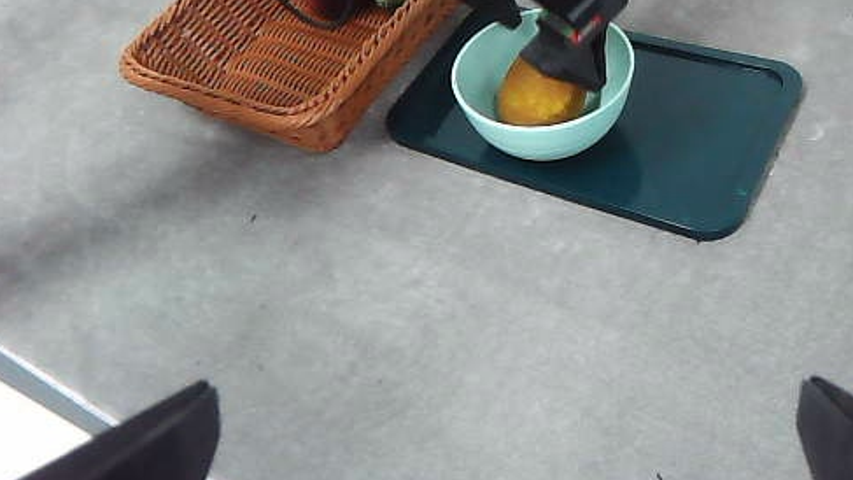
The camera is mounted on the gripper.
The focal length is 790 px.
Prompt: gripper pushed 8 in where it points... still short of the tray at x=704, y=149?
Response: Yes

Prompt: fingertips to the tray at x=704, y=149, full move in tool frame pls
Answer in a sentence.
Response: Move the gripper 5.1 in right, 3.0 in down and 15.7 in forward.

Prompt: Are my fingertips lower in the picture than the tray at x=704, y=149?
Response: Yes.

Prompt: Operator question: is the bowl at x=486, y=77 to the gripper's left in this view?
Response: Yes

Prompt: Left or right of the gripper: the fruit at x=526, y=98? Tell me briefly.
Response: The fruit at x=526, y=98? right.

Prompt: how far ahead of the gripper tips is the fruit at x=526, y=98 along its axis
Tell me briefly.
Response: About 15.9 in.

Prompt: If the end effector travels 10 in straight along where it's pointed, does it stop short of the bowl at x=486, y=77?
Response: Yes

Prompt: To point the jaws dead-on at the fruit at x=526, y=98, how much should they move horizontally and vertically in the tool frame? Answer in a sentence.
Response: It's 0.5 in right and 1.7 in down in the gripper's frame.

